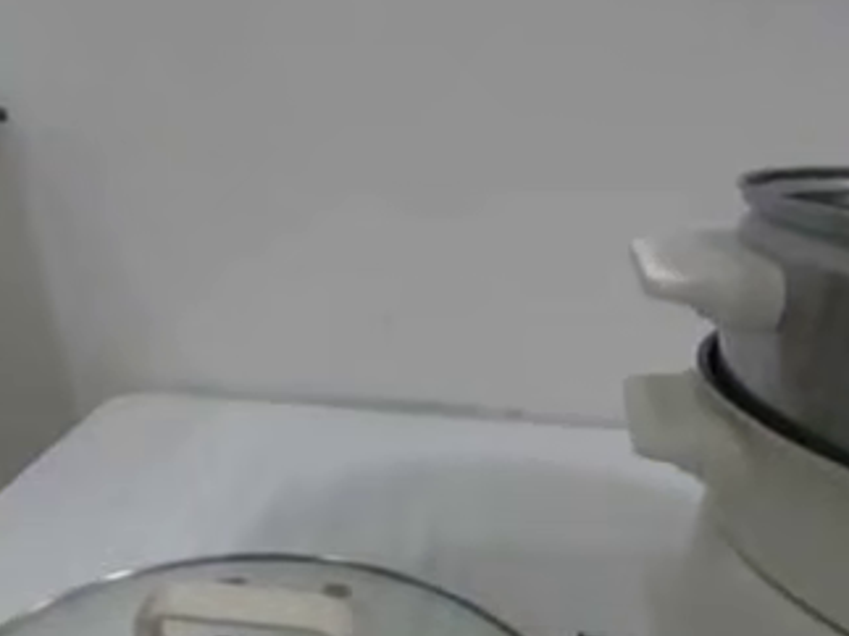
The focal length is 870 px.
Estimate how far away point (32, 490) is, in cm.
55.2
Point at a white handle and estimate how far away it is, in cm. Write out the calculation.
Position in the image: (703, 272)
Edge pixels: (640, 281), (781, 281)
Apparent size = 781 − 640 = 141 px
Real size ≈ 4.5 cm
Depth = focal length × real size ÷ apparent size = 870 × 4.5 ÷ 141 = 27.8 cm
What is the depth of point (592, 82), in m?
0.60
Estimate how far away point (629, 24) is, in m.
0.58
